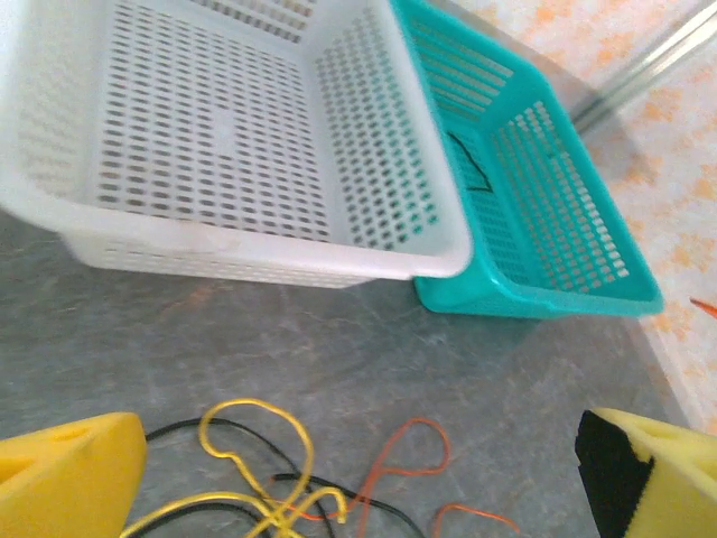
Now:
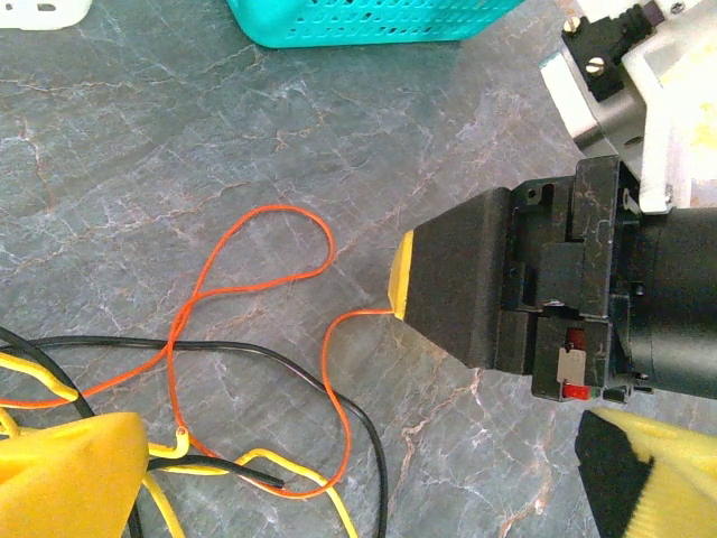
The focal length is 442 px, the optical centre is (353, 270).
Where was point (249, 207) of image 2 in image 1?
[407, 416]
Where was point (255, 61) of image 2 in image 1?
[421, 316]
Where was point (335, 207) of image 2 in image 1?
[452, 427]
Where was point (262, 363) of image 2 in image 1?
[399, 525]
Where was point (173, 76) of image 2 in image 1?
[378, 320]
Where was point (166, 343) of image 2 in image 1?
[356, 494]
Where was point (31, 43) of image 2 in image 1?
[319, 291]
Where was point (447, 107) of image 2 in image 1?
[527, 366]
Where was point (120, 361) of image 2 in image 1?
[331, 499]
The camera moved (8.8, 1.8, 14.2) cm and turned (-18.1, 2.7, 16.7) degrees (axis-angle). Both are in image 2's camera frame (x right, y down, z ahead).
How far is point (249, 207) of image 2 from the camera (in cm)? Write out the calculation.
Match in image 1: (407, 416)
Lens distortion: small
Without the rotation = (407, 416) rotated by (18.1, -2.7, -16.7) degrees = (402, 256)
Parallax in x = 402 - 249 = 153 px
Pixels from centre = 402 - 353 = 49 px
Depth = (focal length * move right - pixels from centre * move ahead) / parallax = (442 * 8.8 - 49 * 14.2) / 153 = (3889.6 - 695.8) / 153 = 3193.8 / 153 = 20.9 cm
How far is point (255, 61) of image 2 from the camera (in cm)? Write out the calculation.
Match in image 1: (421, 316)
Lens distortion: small
Without the rotation = (421, 316) rotated by (18.1, -2.7, -16.7) degrees = (391, 158)
Parallax in x = 391 - 255 = 136 px
Pixels from centre = 391 - 353 = 38 px
Depth = (focal length * move right - pixels from centre * move ahead) / parallax = (442 * 8.8 - 38 * 14.2) / 136 = (3889.6 - 539.6) / 136 = 3350 / 136 = 24.6 cm
